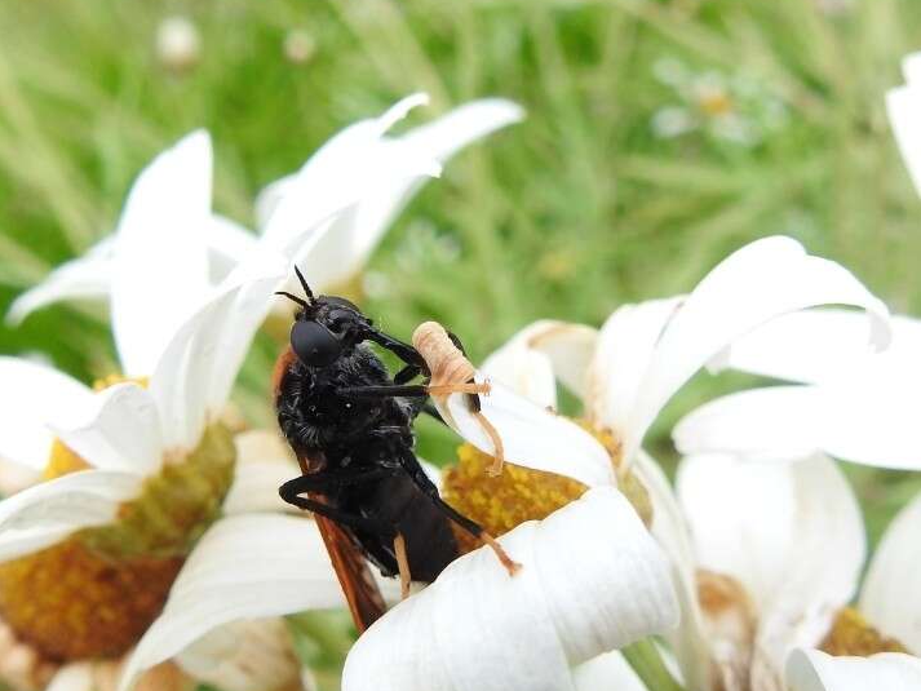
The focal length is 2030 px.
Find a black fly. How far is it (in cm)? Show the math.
Pixel: (362, 451)
Opposite edges: (300, 273), (406, 590)
Size in pixels = √((406 − 300)² + (590 − 273)²) = 334 px
Physical size ≈ 1.6 cm
Depth = focal length × physical size ÷ size in pixels = 2030 × 1.6 ÷ 334 = 9.7 cm
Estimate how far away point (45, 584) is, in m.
0.124
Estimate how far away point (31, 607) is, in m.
0.125
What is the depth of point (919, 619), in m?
0.103
